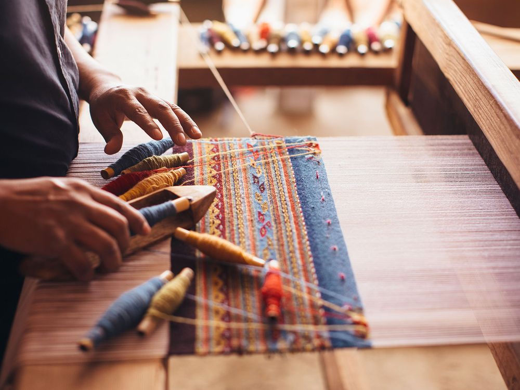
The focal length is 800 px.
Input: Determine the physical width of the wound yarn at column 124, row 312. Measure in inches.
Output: The physical width of the wound yarn at column 124, row 312 comes out to 1.5 in.
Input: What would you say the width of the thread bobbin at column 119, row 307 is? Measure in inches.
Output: The real width of the thread bobbin at column 119, row 307 is roughly 1.4 in.
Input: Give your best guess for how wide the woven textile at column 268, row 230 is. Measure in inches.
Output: The physical width of the woven textile at column 268, row 230 comes out to 11.4 in.
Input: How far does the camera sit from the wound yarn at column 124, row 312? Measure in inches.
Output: The wound yarn at column 124, row 312 lies at roughly 36.9 in from the camera.
